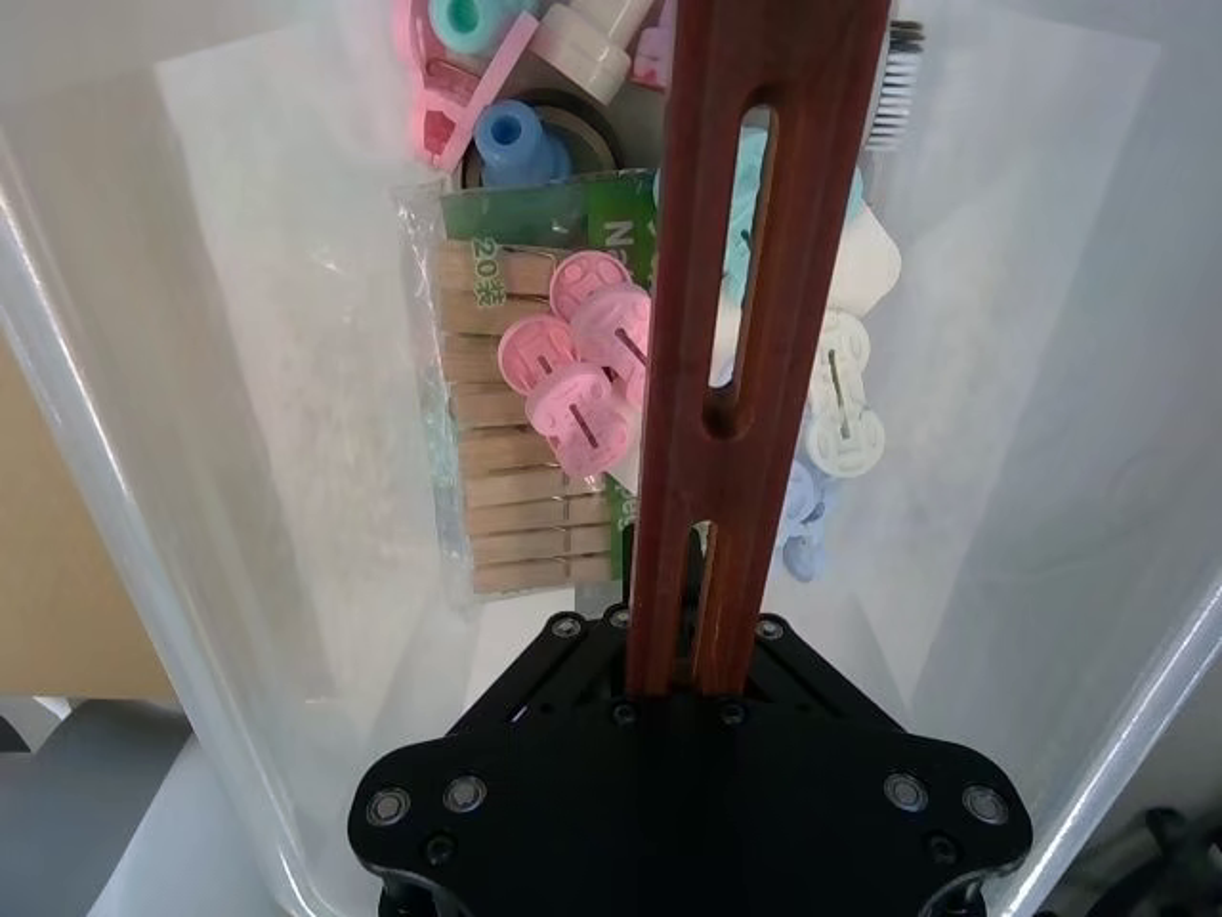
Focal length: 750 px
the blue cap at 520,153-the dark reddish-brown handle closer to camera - The dark reddish-brown handle
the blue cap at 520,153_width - 2.1 centimetres
